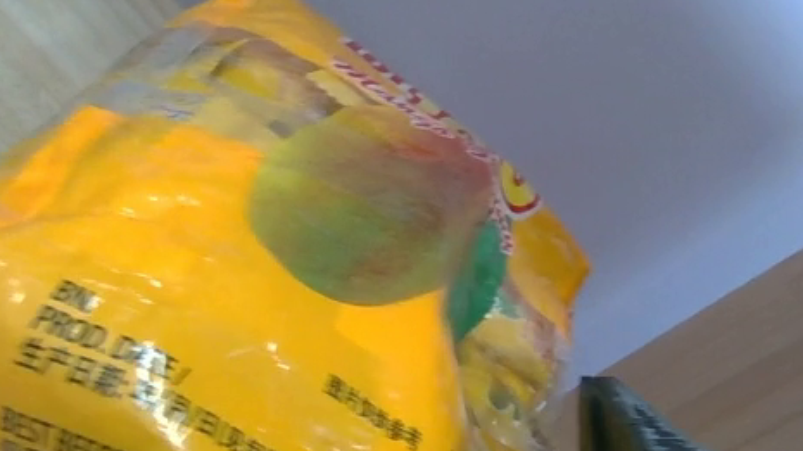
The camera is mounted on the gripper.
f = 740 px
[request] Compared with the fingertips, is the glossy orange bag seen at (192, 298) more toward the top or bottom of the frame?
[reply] The glossy orange bag seen at (192, 298) is closer to the top edge than the fingertips.
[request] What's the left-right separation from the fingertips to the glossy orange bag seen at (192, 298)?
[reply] Maybe 2.9 centimeters left.
